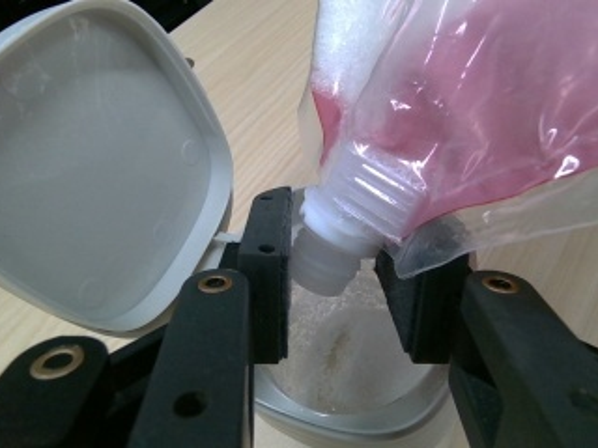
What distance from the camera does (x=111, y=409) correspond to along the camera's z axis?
0.06 metres

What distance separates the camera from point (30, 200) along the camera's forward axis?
0.304 ft

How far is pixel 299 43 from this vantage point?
413mm

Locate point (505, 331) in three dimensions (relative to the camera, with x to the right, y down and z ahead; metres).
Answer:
(0.033, 0.017, 0.064)

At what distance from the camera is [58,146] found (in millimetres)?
98

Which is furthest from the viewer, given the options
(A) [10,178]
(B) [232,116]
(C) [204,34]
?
(C) [204,34]

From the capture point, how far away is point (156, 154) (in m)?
0.12

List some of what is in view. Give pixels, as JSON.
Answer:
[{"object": "open-lidded tub", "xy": [354, 396]}]

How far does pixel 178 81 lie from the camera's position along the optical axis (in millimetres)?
123

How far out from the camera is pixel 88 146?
0.347 feet

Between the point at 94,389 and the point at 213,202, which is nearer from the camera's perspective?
the point at 94,389

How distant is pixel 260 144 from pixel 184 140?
201 mm

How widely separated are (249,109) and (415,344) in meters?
0.32

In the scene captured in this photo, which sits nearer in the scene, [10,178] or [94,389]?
[94,389]

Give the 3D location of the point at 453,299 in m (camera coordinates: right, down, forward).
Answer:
(0.031, 0.015, 0.080)

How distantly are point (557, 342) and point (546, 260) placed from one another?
0.567ft

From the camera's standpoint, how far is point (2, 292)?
30.5 cm
